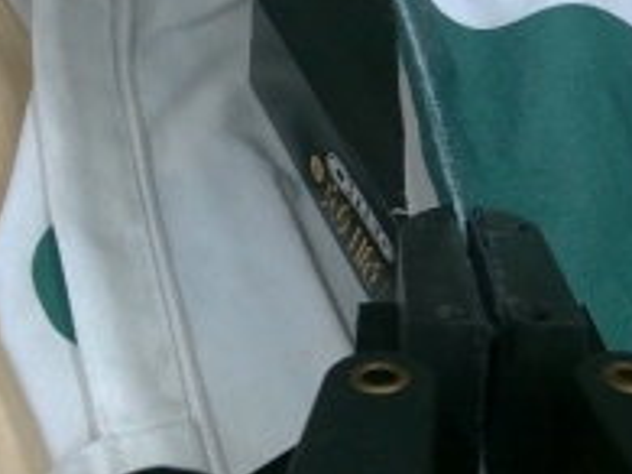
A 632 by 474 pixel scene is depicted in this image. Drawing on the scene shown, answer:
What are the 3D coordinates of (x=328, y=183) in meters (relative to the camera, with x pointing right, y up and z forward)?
(0.005, 0.018, 0.238)

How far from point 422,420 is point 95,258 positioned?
0.596ft

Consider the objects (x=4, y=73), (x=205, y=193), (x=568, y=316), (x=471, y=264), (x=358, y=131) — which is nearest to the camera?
(x=568, y=316)

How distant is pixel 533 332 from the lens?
0.248 ft

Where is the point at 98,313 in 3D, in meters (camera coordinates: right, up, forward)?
(-0.065, -0.023, 0.223)

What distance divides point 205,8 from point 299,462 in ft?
0.81

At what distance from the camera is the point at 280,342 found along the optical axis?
8.74 inches

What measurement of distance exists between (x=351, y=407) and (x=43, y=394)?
0.17 m

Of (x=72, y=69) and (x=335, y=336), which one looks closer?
(x=335, y=336)

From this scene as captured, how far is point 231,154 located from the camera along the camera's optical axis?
0.830 ft

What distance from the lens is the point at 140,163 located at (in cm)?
24.3

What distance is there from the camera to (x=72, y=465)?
20.3 cm

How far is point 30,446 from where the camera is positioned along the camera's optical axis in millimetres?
226

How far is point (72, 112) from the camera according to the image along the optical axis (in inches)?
9.53

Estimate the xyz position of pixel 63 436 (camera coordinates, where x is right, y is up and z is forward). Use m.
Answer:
(-0.071, -0.057, 0.213)

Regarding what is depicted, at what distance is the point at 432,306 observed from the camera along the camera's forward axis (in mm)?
81

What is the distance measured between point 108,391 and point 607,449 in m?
0.18

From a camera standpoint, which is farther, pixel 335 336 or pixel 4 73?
pixel 4 73

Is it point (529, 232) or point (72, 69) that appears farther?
point (72, 69)

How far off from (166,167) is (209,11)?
0.07 m

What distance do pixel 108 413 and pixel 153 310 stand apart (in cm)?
3.3

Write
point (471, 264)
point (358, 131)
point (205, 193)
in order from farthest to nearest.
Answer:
point (205, 193) > point (358, 131) > point (471, 264)

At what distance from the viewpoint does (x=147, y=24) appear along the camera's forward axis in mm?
273
